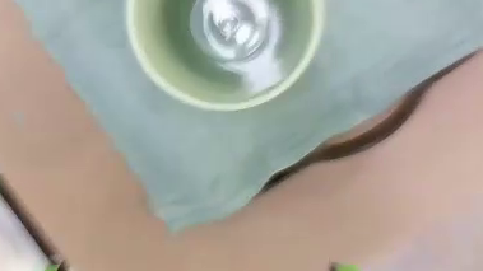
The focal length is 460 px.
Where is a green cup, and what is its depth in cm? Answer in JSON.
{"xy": [226, 1], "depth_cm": 34.7}
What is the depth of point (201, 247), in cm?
41.4
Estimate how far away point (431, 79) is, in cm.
33.8
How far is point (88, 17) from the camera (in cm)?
36.0
